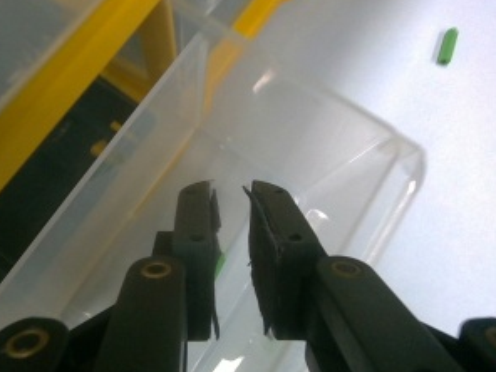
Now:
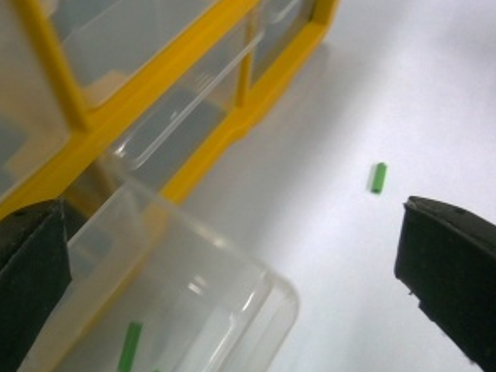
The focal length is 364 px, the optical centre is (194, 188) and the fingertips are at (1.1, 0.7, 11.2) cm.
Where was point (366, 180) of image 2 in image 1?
[432, 50]
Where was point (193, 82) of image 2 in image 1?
out of view
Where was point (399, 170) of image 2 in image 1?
[471, 36]
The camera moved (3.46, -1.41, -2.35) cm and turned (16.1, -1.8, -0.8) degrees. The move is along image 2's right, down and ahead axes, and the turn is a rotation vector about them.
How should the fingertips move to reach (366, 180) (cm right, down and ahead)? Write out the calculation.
Match in image 1: (432, 50)
Lens distortion: small
Without the rotation = (432, 50) rotated by (-16.1, 1.8, 0.8) degrees = (434, 160)
Disparity in x = 434 − 366 = 68 px
Pixels from centre = 434 − 194 = 240 px
Depth = (focal length × move right − pixels from centre × move ahead) / disparity = (364 × 3.46 − 240 × (-2.35)) / 68 = (1259.44 − (-564)) / 68 = 1823.44 / 68 = 26.8 cm
Right of the camera = (x − centre x) × depth / focal length = (366 − 194) × 26.8 / 364 = 12.7 cm
Down from the camera = (y − centre y) × depth / focal length = (180 − 188) × 26.8 / 364 = -0.6 cm
From the fingertips = (right, down, depth) − fingertips = (12.7, -0.6, 26.8) − (1.1, 0.7, 11.2) = (11.6, -1.3, 15.6) cm
Between the fingers? no
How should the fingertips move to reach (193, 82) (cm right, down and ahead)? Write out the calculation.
Match in image 1: out of view, so can't triangulate
Estimated depth ≈ 17.1 cm
Right of the camera = (x − centre x) × depth / focal length = (193 − 194) × 17.1 / 364 = 0.0 cm
Down from the camera = (y − centre y) × depth / focal length = (82 − 188) × 17.1 / 364 = -5.0 cm
From the fingertips = (right, down, depth) − fingertips = (0.0, -5.0, 17.1) − (1.1, 0.7, 11.2) = (-1.1, -5.7, 5.9) cm
Between the fingers? no
